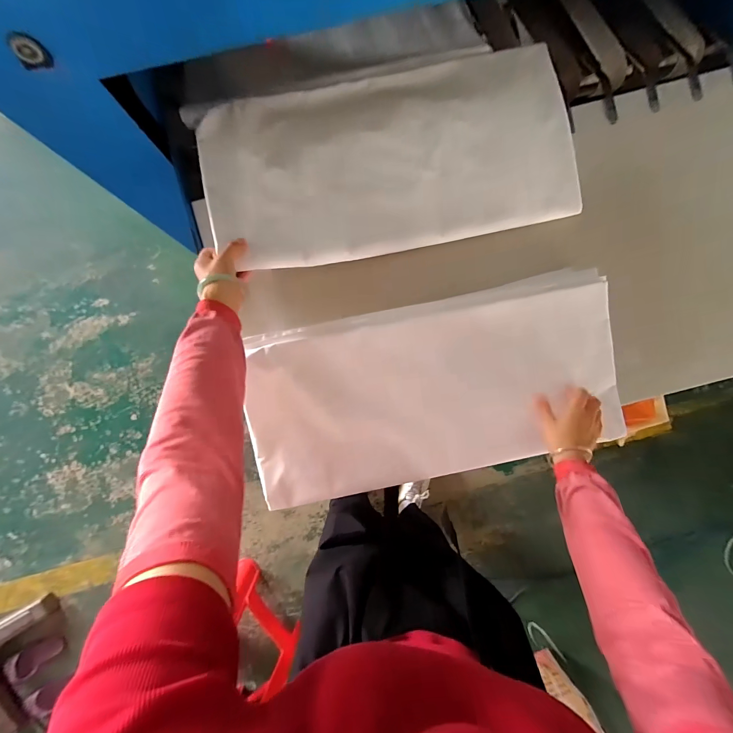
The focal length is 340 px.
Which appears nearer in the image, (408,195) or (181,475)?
(181,475)

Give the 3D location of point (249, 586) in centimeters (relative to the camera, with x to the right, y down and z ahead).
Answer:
(-40.7, 76.1, 118.9)

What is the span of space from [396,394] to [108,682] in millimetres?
451

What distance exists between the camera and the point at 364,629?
1.467ft

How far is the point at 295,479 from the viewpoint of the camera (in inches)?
22.42

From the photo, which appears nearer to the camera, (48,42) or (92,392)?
(48,42)

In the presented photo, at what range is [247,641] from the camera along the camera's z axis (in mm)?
1283

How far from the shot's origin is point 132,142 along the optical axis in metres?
0.583

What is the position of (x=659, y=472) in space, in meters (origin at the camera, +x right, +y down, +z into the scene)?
(1.093, 0.395, 1.278)

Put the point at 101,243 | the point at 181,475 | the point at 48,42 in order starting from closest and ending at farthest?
the point at 181,475, the point at 48,42, the point at 101,243

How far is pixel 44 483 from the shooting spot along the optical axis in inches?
48.49

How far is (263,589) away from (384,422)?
1.074 meters

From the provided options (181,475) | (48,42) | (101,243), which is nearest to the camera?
(181,475)

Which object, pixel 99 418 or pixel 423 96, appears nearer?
pixel 423 96

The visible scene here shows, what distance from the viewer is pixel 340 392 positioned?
1.885ft

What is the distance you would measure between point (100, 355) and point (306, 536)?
997mm

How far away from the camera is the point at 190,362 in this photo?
0.383 meters

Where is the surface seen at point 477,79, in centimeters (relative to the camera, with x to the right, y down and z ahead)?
(18.7, -48.3, 57.8)

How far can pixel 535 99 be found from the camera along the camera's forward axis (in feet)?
1.896

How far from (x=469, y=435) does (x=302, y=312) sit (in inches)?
14.79

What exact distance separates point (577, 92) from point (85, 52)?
0.810 metres

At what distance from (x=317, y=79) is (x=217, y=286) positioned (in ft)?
1.411

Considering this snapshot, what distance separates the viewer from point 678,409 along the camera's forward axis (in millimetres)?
1337
